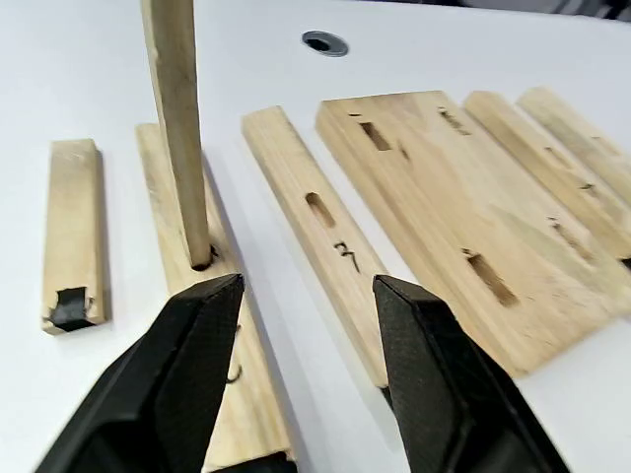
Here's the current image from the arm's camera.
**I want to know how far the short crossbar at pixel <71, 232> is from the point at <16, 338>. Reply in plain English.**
The vector from the short crossbar at pixel <71, 232> to the point at <16, 338> has a length of 5.9 centimetres.

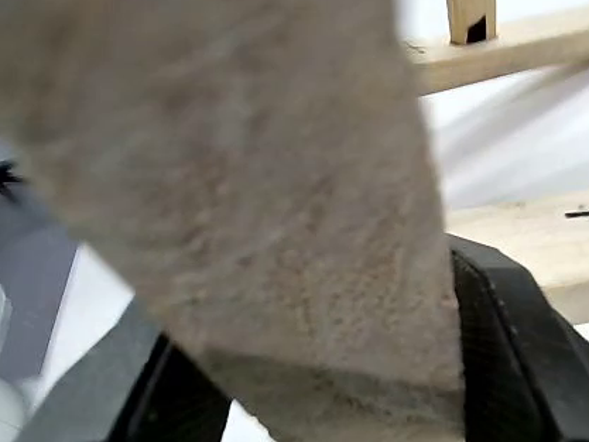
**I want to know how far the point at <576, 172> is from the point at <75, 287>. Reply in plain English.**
The vector from the point at <576, 172> to the point at <75, 287> has a length of 27.1 centimetres.

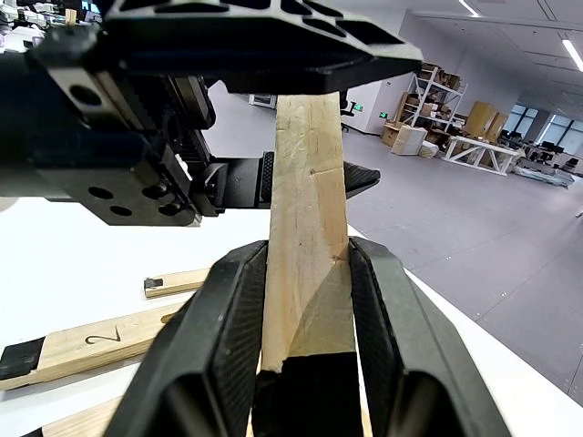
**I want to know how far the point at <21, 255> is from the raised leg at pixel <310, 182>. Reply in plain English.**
The vector from the point at <21, 255> to the raised leg at pixel <310, 182> has a length of 41.9 centimetres.

